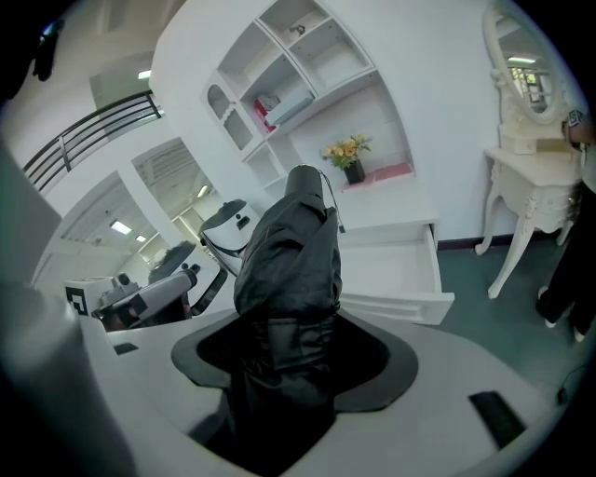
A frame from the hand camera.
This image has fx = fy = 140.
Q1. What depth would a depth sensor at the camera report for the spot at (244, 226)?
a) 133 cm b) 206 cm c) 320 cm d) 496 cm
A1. a) 133 cm

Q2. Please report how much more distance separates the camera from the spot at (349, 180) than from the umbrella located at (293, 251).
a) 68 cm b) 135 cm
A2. a) 68 cm

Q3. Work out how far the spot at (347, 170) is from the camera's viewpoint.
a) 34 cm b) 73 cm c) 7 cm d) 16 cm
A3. b) 73 cm

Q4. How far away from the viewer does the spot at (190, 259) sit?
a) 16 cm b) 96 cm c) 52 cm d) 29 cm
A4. b) 96 cm

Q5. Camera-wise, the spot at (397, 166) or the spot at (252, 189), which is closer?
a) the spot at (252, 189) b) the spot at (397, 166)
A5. b) the spot at (397, 166)

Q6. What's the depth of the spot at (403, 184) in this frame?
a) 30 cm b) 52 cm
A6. b) 52 cm

